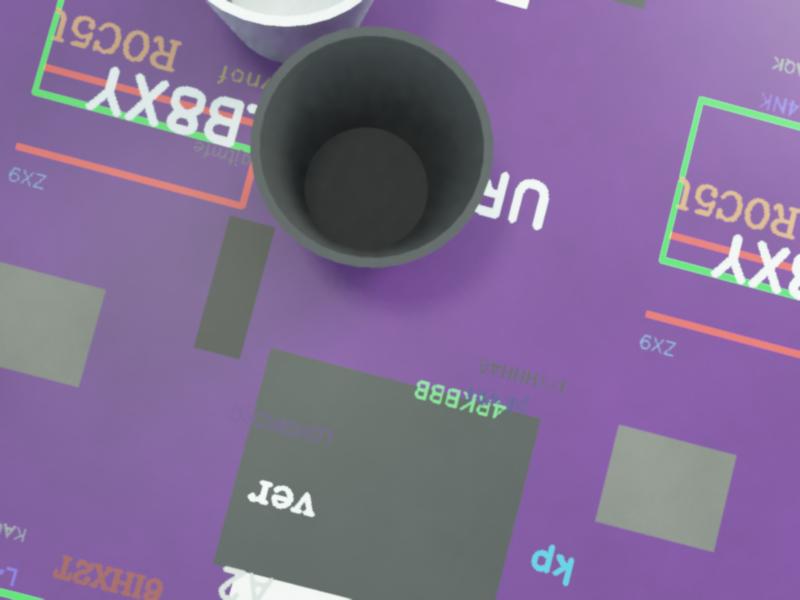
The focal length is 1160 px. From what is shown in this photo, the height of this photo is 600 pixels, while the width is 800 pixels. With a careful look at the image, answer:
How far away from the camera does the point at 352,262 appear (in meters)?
0.361

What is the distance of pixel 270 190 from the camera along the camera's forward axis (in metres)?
0.364

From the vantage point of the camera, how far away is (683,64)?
1.509 ft

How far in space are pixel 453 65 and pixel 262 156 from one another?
6.7cm

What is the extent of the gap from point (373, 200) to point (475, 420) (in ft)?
0.306

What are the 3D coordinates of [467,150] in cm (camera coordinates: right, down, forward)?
(2.2, -5.0, 38.6)

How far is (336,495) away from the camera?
44.2cm

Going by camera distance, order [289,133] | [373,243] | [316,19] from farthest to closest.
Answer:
[373,243] > [289,133] > [316,19]

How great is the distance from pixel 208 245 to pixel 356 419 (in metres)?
0.088

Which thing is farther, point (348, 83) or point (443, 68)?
point (348, 83)

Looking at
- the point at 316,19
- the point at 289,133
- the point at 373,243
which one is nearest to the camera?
the point at 316,19

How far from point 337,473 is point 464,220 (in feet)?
0.421

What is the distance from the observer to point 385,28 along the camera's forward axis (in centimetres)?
36.6

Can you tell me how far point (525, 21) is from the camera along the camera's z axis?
0.458m

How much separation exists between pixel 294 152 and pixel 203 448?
118 millimetres

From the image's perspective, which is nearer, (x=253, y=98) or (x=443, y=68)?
(x=443, y=68)

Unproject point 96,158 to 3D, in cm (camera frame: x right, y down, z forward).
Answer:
(-11.6, -5.4, 44.6)

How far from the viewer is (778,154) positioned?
1.508 ft

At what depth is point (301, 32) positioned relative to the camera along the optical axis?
0.378 meters

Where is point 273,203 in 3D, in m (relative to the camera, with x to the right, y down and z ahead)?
(-0.039, -0.030, 0.361)

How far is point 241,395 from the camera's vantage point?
443 mm

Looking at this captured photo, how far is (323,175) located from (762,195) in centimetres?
17.3

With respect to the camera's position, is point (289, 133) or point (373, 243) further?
point (373, 243)
